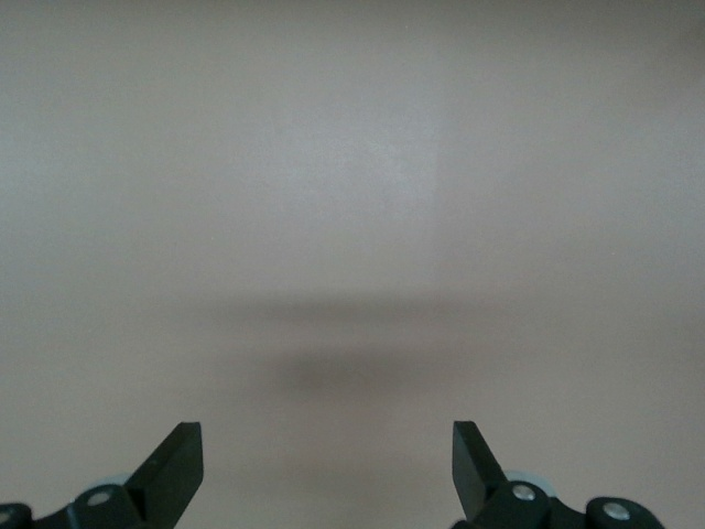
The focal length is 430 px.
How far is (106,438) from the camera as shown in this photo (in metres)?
0.57

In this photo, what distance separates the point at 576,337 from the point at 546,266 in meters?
0.10

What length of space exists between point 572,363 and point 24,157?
738 mm

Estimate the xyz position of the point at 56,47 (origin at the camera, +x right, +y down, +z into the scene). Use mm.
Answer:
(-362, -268, 512)

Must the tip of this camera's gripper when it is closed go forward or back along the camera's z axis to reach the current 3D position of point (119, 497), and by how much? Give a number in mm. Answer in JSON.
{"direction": "back", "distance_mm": 59}

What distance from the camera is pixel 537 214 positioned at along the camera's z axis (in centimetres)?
52.6

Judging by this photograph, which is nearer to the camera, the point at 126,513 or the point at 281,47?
the point at 126,513

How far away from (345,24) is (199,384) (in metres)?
0.49

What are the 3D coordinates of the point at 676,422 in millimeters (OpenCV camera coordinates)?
(425, 203, 561)

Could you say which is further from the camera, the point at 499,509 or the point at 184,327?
the point at 184,327

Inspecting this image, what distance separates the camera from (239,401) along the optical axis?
1.836 ft

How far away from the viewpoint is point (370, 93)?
0.51 metres

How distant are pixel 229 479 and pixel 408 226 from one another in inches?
16.20

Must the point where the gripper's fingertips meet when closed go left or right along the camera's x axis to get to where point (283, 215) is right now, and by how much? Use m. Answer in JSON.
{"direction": "left", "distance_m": 0.079}

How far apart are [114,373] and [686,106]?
0.80m

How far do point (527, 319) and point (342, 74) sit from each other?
0.38 m

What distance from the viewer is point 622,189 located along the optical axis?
525mm

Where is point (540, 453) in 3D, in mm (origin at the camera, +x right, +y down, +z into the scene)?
(245, 245, 564)

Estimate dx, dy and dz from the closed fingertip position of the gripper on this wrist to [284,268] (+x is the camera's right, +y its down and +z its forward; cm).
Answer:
(-7.9, -6.3, 37.3)

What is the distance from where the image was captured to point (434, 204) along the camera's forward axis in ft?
1.76

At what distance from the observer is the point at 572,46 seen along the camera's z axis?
19.91 inches

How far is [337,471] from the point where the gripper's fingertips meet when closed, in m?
0.46

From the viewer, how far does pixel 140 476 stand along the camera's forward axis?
117 millimetres

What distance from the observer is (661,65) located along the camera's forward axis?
0.51 m
